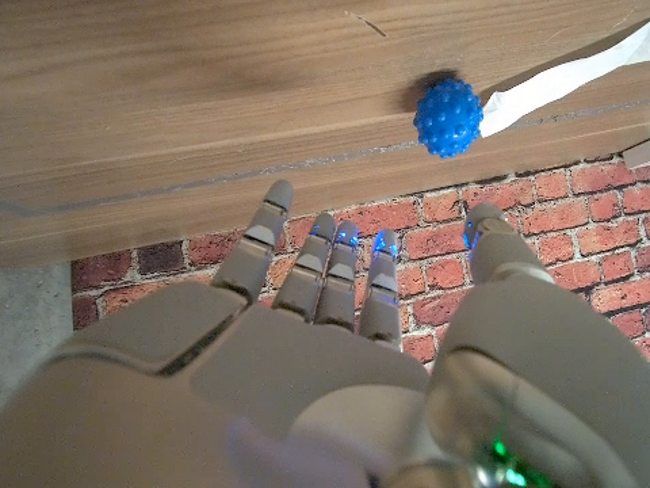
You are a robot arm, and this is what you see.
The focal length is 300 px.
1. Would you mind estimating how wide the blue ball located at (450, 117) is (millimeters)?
56 millimeters
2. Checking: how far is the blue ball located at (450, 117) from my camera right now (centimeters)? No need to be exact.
25 centimeters
